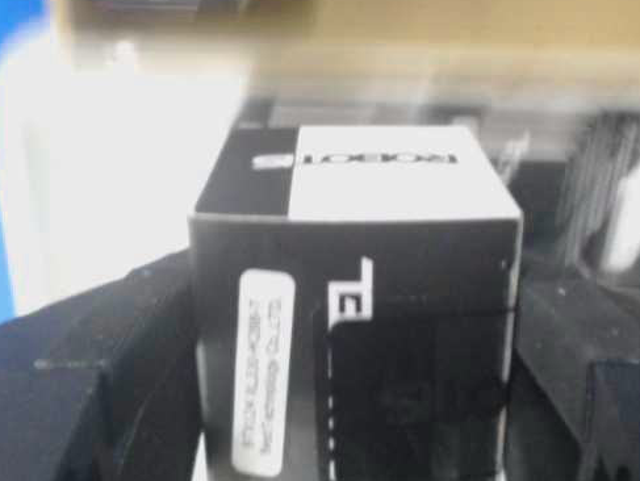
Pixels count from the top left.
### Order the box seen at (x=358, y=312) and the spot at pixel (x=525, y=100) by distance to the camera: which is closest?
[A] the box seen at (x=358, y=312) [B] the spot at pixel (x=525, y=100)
[A] the box seen at (x=358, y=312)

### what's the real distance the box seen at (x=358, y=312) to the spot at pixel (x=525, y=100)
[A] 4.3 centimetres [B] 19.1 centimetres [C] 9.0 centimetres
[B] 19.1 centimetres

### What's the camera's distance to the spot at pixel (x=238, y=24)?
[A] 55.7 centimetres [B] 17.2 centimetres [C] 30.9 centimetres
[C] 30.9 centimetres

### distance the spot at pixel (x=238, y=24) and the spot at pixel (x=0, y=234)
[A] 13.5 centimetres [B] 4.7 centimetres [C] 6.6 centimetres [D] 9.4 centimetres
[A] 13.5 centimetres

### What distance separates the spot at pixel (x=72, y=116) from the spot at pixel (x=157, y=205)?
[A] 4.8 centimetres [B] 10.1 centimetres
[A] 4.8 centimetres

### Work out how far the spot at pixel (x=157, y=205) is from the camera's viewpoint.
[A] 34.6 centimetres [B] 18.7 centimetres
[A] 34.6 centimetres

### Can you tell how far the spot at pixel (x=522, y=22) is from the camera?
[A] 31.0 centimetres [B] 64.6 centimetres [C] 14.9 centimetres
[A] 31.0 centimetres

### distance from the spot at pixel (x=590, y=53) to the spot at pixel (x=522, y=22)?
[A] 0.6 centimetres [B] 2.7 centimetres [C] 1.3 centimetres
[B] 2.7 centimetres

